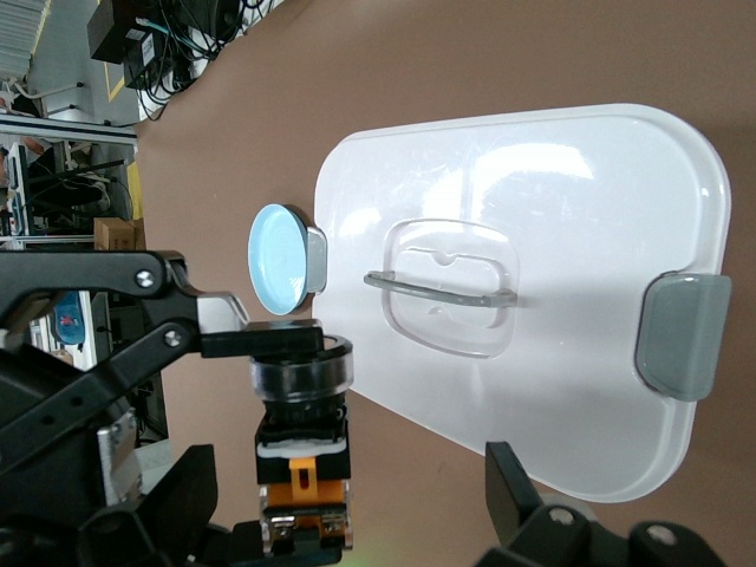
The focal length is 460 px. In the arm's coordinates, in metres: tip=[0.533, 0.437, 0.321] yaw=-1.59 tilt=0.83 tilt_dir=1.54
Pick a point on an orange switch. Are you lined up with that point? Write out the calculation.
Orange switch: pixel (301, 441)
Where the gripper would land if it went straight down: (350, 451)
Offset right in the image ≈ -0.008 m
Offset up in the image ≈ 0.007 m
Image right, in the arm's axes = (cos(yaw), sin(yaw)) = (cos(-1.59), sin(-1.59)) = (-0.019, -1.000)
Image up, in the arm's axes = (-sin(yaw), cos(yaw)) = (1.000, -0.019)
Move = offset right × image right + offset up × image up = -0.008 × (-0.019, -1.000) + 0.007 × (1.000, -0.019) = (0.007, 0.008) m
New position = tip + move = (0.533, 0.437) + (0.007, 0.008) = (0.540, 0.445) m
Length of the move = √(0.007² + 0.008²) = 0.011 m
Lined up (within 0.02 m)? 0.011 < 0.02, so yes
